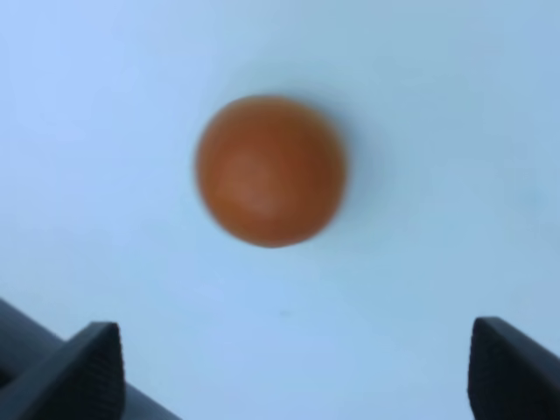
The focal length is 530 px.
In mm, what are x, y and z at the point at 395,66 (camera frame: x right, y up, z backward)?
(52, 67, -249)

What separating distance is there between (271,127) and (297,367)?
0.486 feet

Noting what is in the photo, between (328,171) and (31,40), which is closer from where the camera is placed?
(328,171)

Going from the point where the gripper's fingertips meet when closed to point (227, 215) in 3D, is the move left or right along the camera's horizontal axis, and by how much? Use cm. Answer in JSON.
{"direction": "left", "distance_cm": 2.5}

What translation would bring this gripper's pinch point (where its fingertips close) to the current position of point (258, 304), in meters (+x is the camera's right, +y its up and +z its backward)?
(-0.015, -0.021, -0.166)

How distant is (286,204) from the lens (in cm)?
21.0

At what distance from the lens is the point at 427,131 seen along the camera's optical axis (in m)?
0.26

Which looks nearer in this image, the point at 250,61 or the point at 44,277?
the point at 250,61

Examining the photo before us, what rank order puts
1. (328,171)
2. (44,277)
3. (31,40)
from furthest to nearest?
(44,277) → (31,40) → (328,171)

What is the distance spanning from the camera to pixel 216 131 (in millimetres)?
224

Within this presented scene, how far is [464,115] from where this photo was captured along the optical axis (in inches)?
10.04

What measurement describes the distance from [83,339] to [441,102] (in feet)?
0.66

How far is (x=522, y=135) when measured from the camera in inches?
10.13

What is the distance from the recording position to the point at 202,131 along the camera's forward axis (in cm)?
24.1

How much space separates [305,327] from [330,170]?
0.11m

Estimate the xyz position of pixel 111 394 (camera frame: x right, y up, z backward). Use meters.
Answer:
(-0.036, -0.038, -0.112)

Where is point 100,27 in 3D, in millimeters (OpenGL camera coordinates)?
(-82, 83, -244)

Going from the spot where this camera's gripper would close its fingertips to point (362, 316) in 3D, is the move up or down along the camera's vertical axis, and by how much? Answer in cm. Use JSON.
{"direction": "down", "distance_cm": 2.7}

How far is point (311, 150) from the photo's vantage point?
21.3 cm

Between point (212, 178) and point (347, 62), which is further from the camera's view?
point (347, 62)

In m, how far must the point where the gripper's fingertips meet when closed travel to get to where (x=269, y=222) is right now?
0.10

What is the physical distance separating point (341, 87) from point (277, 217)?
0.08 m

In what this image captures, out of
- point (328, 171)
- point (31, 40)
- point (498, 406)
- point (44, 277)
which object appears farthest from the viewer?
point (44, 277)

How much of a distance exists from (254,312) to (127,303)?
0.07m

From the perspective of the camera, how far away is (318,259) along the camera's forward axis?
27.8 cm

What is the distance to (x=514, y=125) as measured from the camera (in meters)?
0.26
